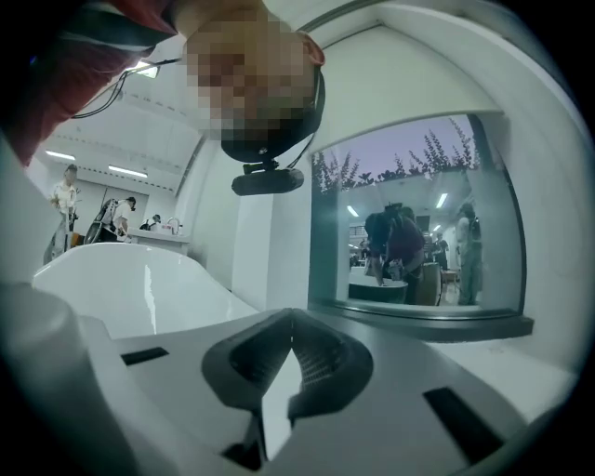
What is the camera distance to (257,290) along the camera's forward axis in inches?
14.69

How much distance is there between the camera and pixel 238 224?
0.496 m

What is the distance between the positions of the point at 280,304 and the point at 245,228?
0.266m

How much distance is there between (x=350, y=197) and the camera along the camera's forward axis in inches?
26.13

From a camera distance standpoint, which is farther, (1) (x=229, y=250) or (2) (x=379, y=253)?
(1) (x=229, y=250)

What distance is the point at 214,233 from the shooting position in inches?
44.05

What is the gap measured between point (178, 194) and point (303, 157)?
18.767 ft

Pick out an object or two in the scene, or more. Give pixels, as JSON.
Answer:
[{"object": "window", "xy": [419, 223]}, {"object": "white tub", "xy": [139, 278]}]

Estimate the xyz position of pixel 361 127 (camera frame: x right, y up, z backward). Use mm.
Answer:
(231, 385, -394)

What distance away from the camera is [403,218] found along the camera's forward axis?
1.631 feet

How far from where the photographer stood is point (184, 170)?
3.019 meters

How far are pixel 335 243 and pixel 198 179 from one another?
205.7 cm

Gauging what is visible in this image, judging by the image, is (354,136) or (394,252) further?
(394,252)

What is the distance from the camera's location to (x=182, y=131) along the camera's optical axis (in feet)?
6.205

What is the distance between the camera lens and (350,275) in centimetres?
65.5

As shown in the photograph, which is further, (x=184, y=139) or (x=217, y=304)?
(x=184, y=139)

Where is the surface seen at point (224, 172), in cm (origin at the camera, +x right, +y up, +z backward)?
(-70.7, 64.8, -124.8)

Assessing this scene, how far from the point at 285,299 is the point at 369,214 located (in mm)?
517
